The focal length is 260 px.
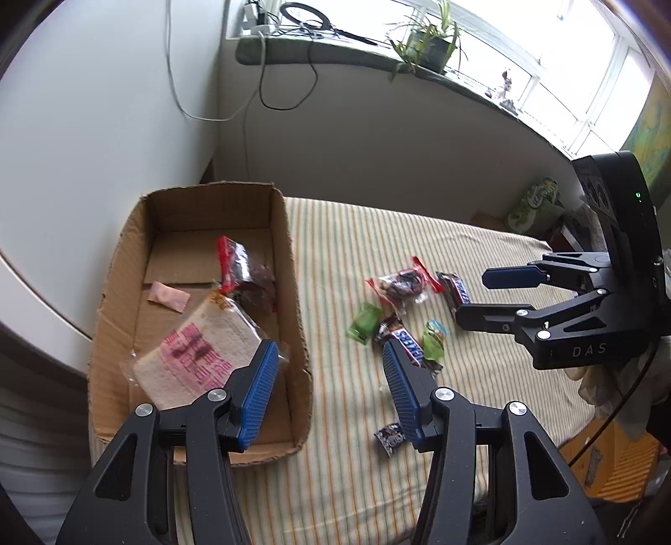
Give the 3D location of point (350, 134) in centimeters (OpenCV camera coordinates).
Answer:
(5.0, -37.6, 60.0)

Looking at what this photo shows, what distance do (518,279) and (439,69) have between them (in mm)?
606

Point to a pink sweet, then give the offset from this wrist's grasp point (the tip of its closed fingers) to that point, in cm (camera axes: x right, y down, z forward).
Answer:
(168, 297), offset (-16.3, -1.6, 9.0)

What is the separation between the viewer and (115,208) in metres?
0.21

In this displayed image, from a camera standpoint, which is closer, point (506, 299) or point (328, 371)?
point (328, 371)

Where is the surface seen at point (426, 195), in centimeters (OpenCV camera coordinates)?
(32.0, -27.5, 79.0)

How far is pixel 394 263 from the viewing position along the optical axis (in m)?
0.31

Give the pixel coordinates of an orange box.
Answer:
(612, 461)

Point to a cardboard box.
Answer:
(294,268)

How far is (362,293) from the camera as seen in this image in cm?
27.8

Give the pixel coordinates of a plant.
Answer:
(428, 42)

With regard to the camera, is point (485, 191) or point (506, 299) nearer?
point (506, 299)

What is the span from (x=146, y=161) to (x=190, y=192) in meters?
0.12

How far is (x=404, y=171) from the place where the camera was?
2.311 ft

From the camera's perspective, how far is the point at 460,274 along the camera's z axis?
12.97 inches

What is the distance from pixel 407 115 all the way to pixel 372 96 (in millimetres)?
109

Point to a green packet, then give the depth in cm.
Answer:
[535,206], 72.8 cm

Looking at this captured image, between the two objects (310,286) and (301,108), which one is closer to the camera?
(310,286)

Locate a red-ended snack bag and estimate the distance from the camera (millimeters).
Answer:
(243, 268), 196 millimeters

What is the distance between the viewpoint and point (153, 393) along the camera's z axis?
140 mm

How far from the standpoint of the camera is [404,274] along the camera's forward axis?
272mm

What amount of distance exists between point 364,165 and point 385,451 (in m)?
0.69

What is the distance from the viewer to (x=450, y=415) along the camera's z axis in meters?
0.06
